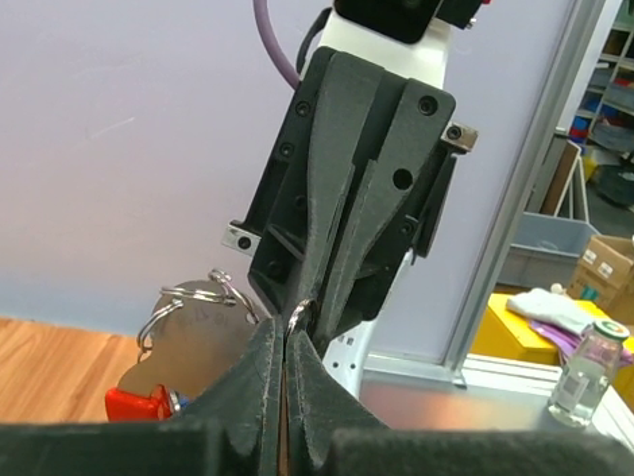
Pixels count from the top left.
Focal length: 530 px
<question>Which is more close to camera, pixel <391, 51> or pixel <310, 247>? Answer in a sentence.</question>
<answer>Pixel <310, 247> is in front.</answer>
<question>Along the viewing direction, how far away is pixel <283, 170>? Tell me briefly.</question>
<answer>Somewhere near 0.230 m.</answer>
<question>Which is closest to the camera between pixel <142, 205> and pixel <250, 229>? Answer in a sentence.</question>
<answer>That would be pixel <250, 229>.</answer>
